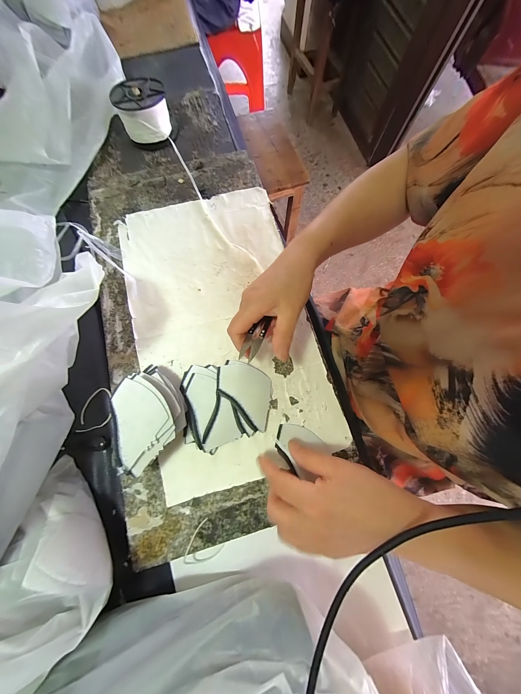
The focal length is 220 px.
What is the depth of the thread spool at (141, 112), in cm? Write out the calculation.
Opposite edges: (133, 78), (148, 146)
True size: about 12.6 cm
Size in pixels = sqrt((148 - 133)^2 + (146 - 78)^2) = 70 px
Depth = focal length * true size / size in pixels = 220 * 12.6 / 70 = 39.6 cm
